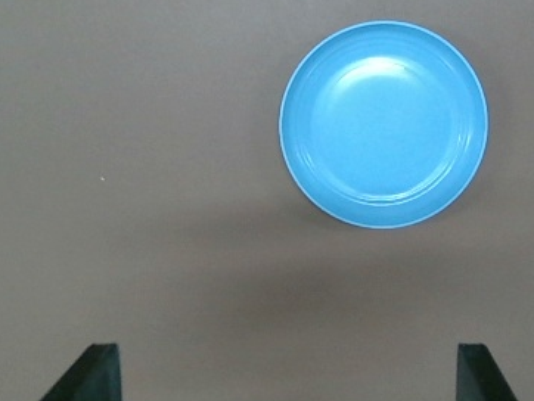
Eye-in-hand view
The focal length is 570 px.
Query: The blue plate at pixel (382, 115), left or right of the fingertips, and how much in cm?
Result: right by 6
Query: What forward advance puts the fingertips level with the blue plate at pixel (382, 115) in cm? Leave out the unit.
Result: 40
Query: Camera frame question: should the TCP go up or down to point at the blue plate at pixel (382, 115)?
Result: up
